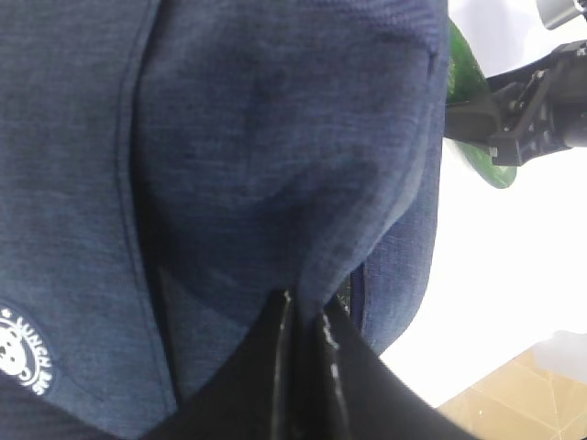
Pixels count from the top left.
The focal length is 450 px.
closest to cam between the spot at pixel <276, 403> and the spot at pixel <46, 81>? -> spot at pixel <276, 403>
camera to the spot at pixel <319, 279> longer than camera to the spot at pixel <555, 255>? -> No
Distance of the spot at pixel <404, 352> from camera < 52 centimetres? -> Yes
